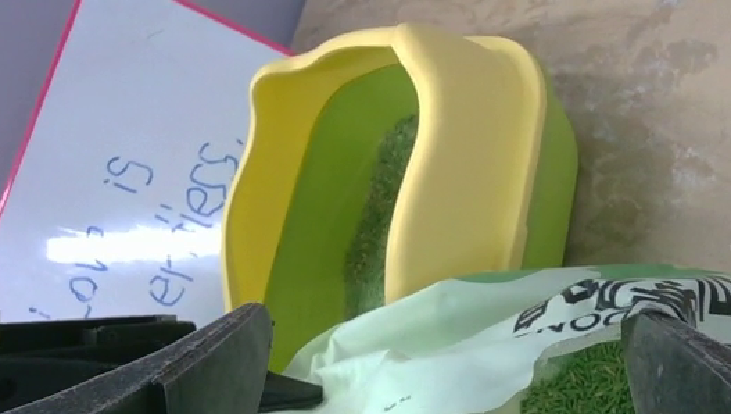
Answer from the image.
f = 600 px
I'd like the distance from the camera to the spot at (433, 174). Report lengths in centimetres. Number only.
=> 33.1
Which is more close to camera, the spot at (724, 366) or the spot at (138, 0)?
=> spot at (724, 366)
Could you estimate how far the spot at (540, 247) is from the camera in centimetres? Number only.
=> 37.4
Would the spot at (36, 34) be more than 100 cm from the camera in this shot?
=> Nope.
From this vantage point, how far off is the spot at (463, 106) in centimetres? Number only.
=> 34.1
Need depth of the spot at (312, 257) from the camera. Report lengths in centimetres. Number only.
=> 58.0
